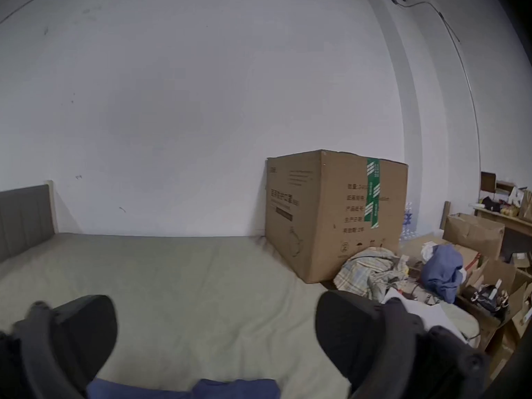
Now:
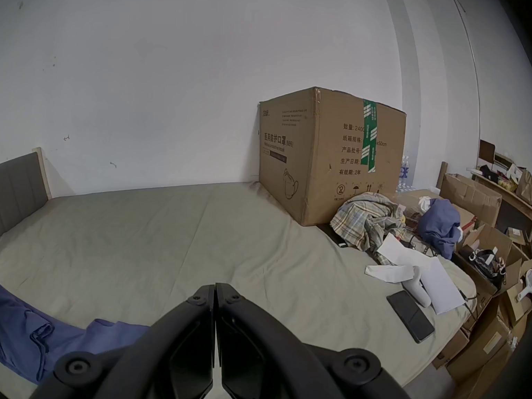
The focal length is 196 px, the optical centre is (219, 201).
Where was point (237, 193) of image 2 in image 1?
[243, 248]
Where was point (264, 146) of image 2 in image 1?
[270, 202]
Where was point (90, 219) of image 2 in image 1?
[96, 262]
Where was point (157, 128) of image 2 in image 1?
[168, 179]
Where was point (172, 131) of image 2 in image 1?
[182, 183]
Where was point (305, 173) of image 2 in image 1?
[310, 233]
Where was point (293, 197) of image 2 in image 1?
[298, 255]
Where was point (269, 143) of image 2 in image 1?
[275, 199]
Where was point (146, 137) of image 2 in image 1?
[156, 186]
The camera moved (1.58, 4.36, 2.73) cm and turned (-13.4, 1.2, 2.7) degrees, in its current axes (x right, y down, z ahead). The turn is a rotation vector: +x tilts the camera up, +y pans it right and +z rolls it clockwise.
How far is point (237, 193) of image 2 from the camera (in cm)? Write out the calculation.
Match in image 1: (243, 248)
Lens distortion: small
Without the rotation = (243, 248) rotated by (13.4, -1.2, -2.7) degrees = (239, 200)
Parallax in y = 200 - 193 = 7 px, too small to triangulate
Depth by eye ≈ 102.3 cm
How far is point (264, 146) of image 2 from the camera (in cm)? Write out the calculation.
Match in image 1: (270, 202)
Lens distortion: small
Without the rotation = (270, 202) rotated by (13.4, -1.2, -2.7) degrees = (266, 153)
Parallax in y = 153 - 146 = 7 px, too small to triangulate
Depth by eye ≈ 107.0 cm
